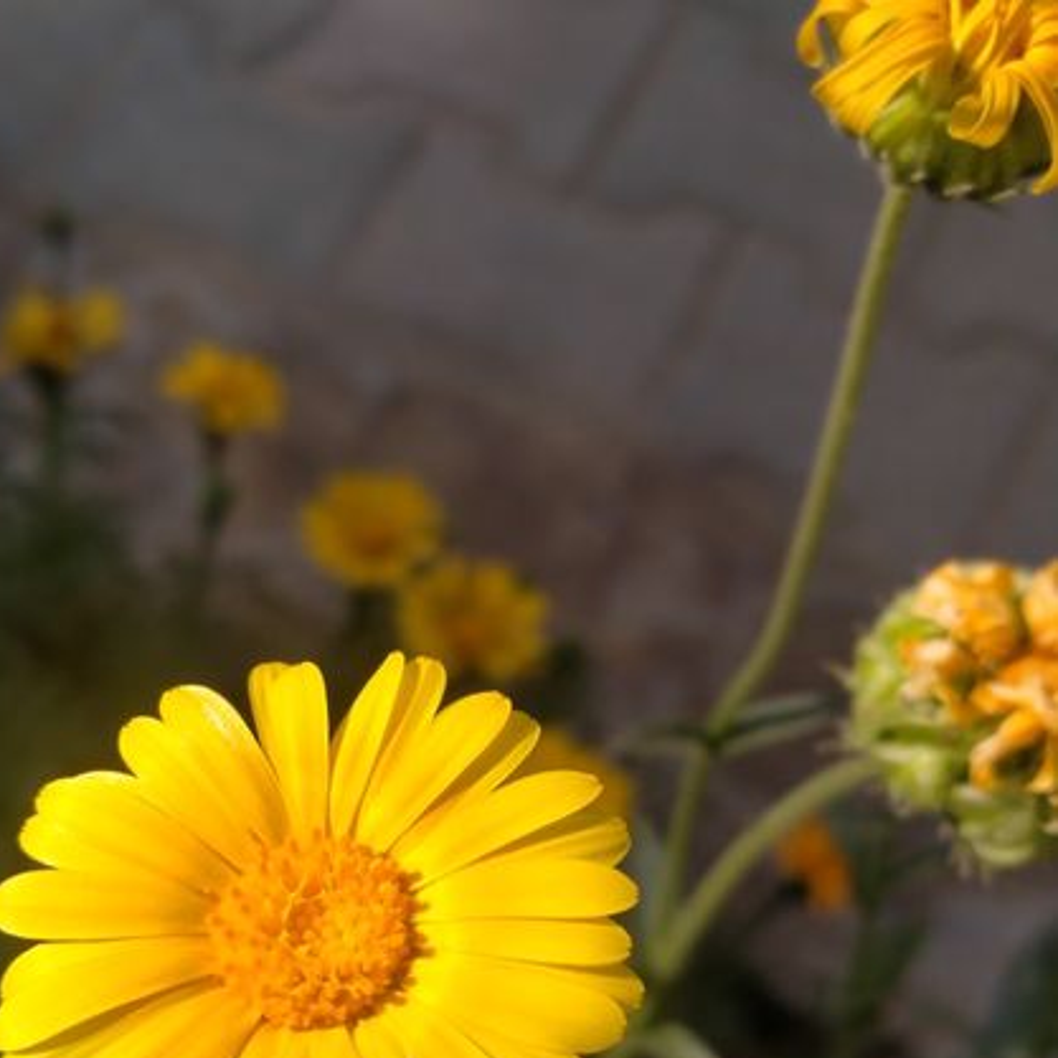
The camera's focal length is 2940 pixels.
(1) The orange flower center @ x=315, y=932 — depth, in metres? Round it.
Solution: Estimated at 0.27 metres.
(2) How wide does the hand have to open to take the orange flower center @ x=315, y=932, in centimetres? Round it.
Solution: roughly 2 centimetres
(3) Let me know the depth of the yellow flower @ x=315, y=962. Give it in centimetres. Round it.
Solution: Somewhere near 27 centimetres.
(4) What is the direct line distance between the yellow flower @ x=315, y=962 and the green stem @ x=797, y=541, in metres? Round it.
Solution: Around 0.07 metres.
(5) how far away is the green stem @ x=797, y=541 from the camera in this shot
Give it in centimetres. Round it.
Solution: The depth is 29 centimetres.
